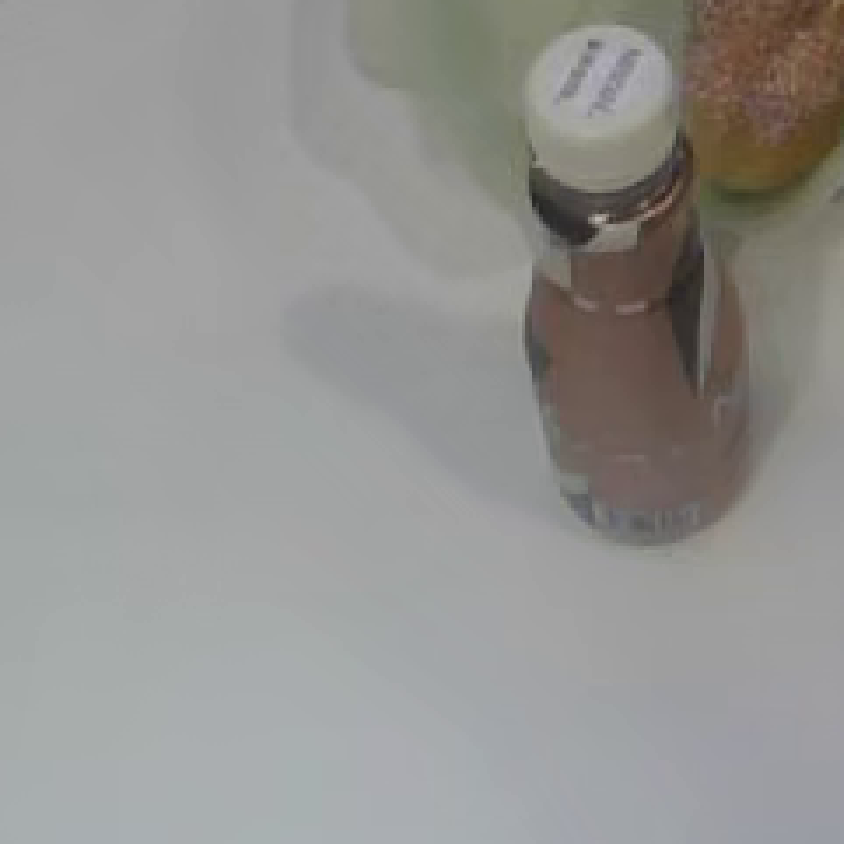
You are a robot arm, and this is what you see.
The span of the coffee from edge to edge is 5.0 centimetres.
